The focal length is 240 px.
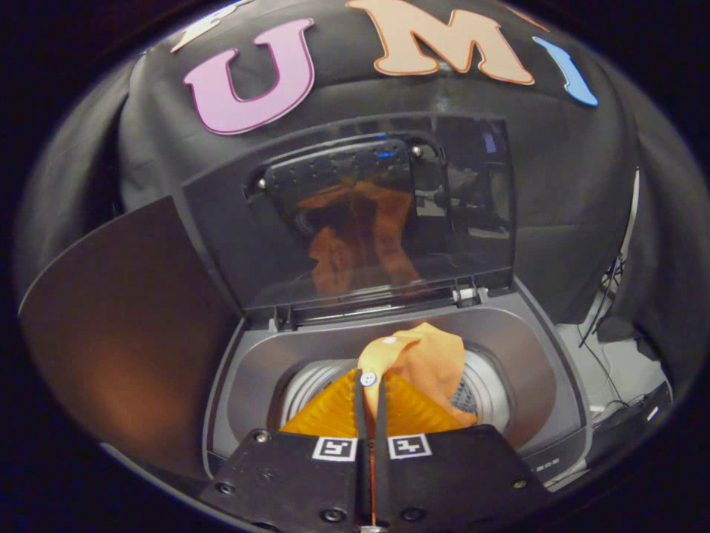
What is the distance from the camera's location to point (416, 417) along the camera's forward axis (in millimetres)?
81

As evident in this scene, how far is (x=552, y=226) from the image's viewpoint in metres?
0.409

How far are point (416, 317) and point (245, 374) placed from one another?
0.202m

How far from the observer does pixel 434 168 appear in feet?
0.645

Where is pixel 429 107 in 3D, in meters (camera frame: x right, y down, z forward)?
(0.116, -0.308, 0.307)

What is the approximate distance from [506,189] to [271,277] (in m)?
0.285

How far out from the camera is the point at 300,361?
9.59 inches

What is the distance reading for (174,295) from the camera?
210 mm

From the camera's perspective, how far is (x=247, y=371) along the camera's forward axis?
8.98 inches

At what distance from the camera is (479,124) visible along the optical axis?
0.167m

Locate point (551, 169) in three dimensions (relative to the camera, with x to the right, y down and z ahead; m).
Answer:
(0.396, -0.240, 0.335)

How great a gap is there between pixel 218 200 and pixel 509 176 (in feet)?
0.991

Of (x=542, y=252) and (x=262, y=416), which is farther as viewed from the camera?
(x=542, y=252)

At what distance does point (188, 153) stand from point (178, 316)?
0.404 m

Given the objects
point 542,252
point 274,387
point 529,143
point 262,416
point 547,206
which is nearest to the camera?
point 262,416

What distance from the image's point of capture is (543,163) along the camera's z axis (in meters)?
0.333

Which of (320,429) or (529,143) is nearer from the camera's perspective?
(320,429)
